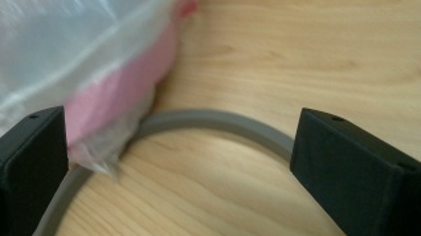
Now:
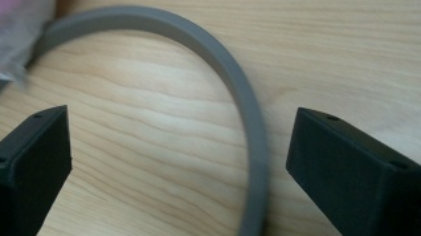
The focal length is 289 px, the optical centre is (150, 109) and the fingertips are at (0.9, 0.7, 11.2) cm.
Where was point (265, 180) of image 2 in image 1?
out of view
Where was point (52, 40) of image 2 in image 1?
[145, 131]
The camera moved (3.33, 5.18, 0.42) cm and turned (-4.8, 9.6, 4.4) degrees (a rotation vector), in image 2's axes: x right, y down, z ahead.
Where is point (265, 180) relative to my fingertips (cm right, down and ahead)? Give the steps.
Match in image 1: out of view, so can't triangulate
Depth by eye ≈ 12.8 cm
Right of the camera = (x - centre x) * depth / focal length = (265 - 150) * 12.8 / 289 = 5.1 cm
Down from the camera = (y - centre y) * depth / focal length = (180 - 109) * 12.8 / 289 = 3.1 cm
Offset = (right, down, depth) - fingertips = (5.1, 3.1, 12.8) - (0.9, 0.7, 11.2) = (4.2, 2.4, 1.6) cm
Between the fingers? no
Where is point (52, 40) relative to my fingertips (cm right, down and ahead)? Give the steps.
Match in image 1: (145, 131)
Lens distortion: small
Corrected for the turn = (145, 131) rotated by (4.8, -9.6, -4.4) degrees = (97, 109)
Parallax in y = 109 - 40 = 69 px
Pixels from centre = 109 - 109 = 0 px
Depth = (focal length * move down - pixels from centre * move ahead) / parallax = (289 * 5.18 - 0 * 0.42) / 69 = (1497.02 - 0) / 69 = 1497.02 / 69 = 21.7 cm
Right of the camera = (x - centre x) * depth / focal length = (52 - 150) * 21.7 / 289 = -7.4 cm
Down from the camera = (y - centre y) * depth / focal length = (40 - 109) * 21.7 / 289 = -5.2 cm
Offset = (right, down, depth) - fingertips = (-7.4, -5.2, 21.7) - (0.9, 0.7, 11.2) = (-8.3, -5.9, 10.5) cm
Between the fingers? no
